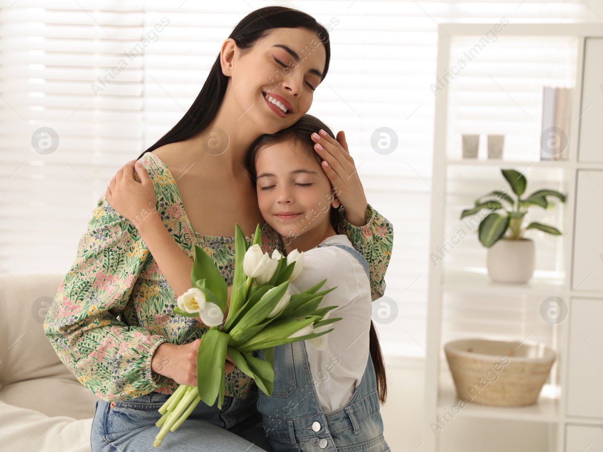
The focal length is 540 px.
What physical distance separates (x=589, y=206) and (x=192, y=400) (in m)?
1.91

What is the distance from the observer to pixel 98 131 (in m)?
2.74

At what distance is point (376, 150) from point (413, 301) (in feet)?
2.45

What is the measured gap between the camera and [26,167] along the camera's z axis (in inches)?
108

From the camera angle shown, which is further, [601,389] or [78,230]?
[78,230]

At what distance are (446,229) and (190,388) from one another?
76.7 inches

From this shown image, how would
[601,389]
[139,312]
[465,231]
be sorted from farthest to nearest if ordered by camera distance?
[465,231]
[601,389]
[139,312]

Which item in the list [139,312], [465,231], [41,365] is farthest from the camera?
[465,231]

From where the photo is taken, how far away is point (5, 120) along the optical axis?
9.05 feet

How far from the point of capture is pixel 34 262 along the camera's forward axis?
9.13ft

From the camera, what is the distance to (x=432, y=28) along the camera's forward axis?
254 cm

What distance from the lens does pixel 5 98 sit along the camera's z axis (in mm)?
2752

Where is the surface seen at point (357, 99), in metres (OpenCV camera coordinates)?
(0.27, -0.60, 2.57)

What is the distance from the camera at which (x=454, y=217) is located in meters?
2.66

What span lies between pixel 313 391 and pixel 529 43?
2105 mm

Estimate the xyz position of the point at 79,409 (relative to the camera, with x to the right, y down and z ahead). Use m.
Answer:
(-0.76, 0.63, 1.86)

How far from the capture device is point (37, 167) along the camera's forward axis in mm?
2741

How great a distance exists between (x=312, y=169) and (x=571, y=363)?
5.44 ft

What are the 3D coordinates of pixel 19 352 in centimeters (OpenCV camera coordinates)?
(-94, 42, 180)

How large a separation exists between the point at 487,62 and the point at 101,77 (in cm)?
189

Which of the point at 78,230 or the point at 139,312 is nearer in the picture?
the point at 139,312

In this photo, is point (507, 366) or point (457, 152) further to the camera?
point (457, 152)

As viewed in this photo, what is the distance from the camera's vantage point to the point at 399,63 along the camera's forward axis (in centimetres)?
256
